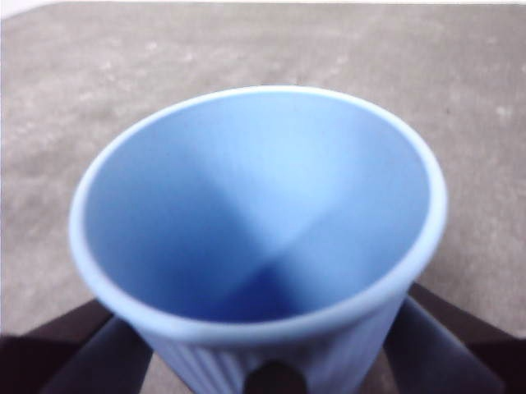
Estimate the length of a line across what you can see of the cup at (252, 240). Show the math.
True span ≈ 6.7 cm
Edge pixels: (69, 240), (439, 240)
Span in pixels = 439 - 69 = 370 px
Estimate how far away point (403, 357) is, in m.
0.104
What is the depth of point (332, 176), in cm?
11.2
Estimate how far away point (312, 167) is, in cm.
11.4
